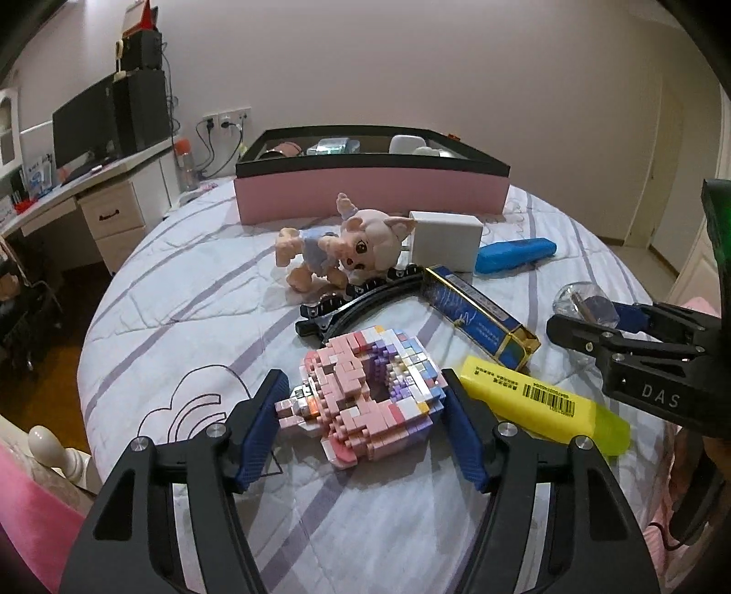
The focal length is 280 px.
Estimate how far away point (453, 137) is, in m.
1.246
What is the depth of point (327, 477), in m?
0.089
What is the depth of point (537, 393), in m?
0.103
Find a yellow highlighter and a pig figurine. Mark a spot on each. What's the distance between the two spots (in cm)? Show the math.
Yellow highlighter: at (559, 415), depth ≈ 9.2 cm
Pig figurine: at (369, 240), depth ≈ 15.7 cm
Difference across the image ≈ 11.8 cm
Depth difference = 15.7 - 9.2 = 6.5 cm
Distance = sqrt(difference across the image^2 + depth difference^2) = sqrt(11.8^2 + 6.5^2) = 13.5 cm
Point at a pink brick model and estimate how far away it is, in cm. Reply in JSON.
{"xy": [333, 407], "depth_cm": 8.7}
